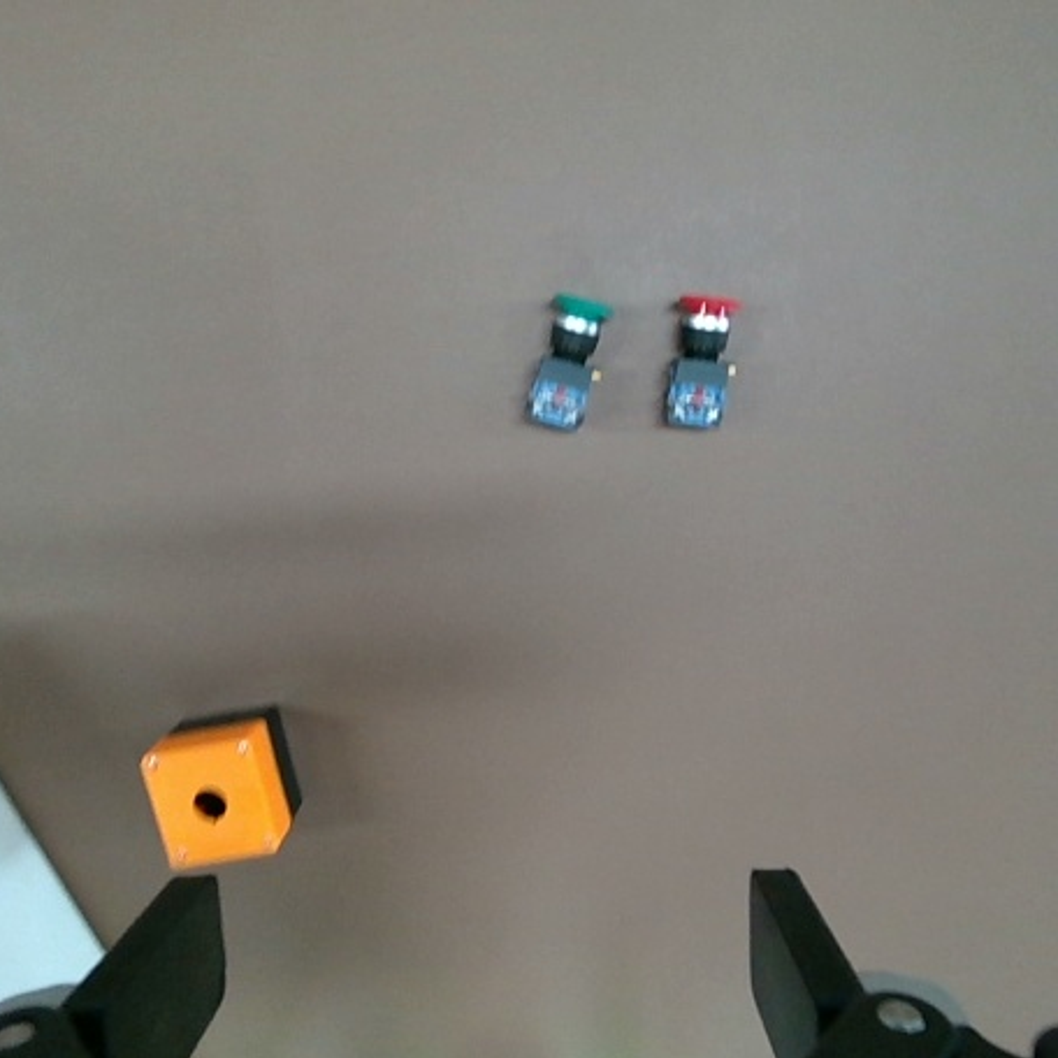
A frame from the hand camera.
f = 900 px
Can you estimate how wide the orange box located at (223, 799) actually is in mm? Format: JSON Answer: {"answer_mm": 89}
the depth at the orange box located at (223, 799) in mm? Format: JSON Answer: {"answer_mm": 570}
